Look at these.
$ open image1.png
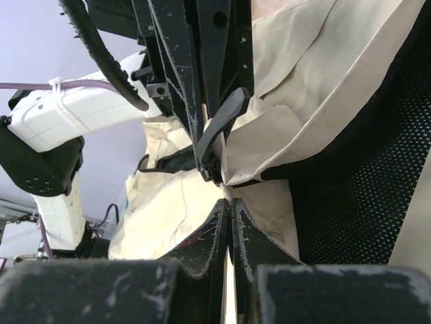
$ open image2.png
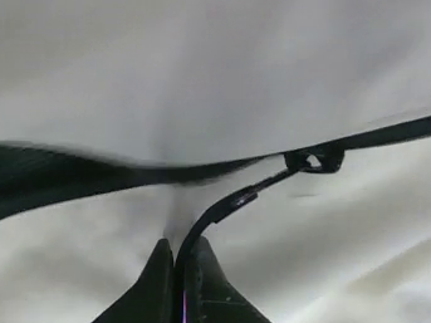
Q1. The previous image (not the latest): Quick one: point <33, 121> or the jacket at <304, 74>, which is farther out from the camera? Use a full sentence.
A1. Of the jacket at <304, 74> and point <33, 121>, the more distant from the viewpoint is point <33, 121>.

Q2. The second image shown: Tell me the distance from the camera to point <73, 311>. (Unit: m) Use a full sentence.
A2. Measured from the camera, point <73, 311> is 0.206 meters away.

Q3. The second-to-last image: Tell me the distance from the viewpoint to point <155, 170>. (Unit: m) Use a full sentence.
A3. The distance from the camera to point <155, 170> is 0.549 meters.

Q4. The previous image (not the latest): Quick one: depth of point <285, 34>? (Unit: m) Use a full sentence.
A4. The estimated depth of point <285, 34> from the camera is 0.284 meters.

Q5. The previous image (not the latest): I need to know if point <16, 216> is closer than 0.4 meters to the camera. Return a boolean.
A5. false

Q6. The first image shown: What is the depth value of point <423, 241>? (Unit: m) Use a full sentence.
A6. From the look of it, point <423, 241> is 0.121 meters from the camera.

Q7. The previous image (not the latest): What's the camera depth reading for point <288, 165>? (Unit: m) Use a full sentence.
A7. From the lens, point <288, 165> is about 0.174 meters away.

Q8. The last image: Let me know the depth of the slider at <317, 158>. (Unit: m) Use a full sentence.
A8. The distance between the lens and the slider at <317, 158> is 0.192 meters.

